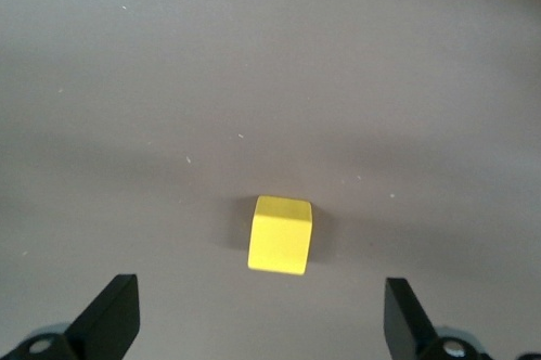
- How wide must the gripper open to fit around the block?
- A gripper closing on the block needs an opening of about 5.1 cm.
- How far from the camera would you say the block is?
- In this image, the depth of the block is roughly 35.3 cm.
